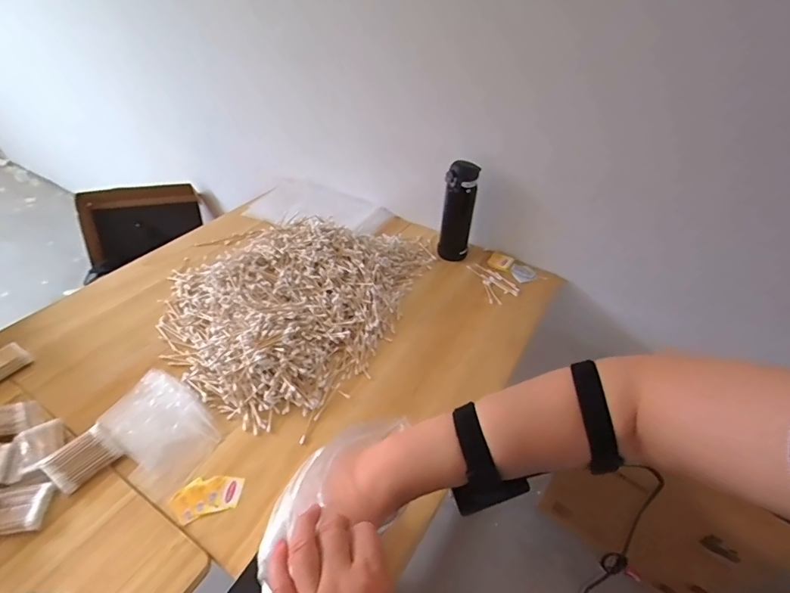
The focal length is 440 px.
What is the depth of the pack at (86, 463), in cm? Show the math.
Edge pixels: (50, 480), (110, 436)
True span: about 9.9 cm
Span in the image = sqrt((110 - 50)^2 + (480 - 436)^2) = 74 px
Distance from the camera = focal length * true span / span in the image = 440 * 9.9 / 74 = 58.9 cm
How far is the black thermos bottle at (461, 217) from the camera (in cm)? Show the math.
Edge pixels: (465, 160), (448, 261)
True span: about 21.3 cm
Span in the image = sqrt((465 - 448)^2 + (261 - 160)^2) = 102 px
Distance from the camera = focal length * true span / span in the image = 440 * 21.3 / 102 = 91.9 cm
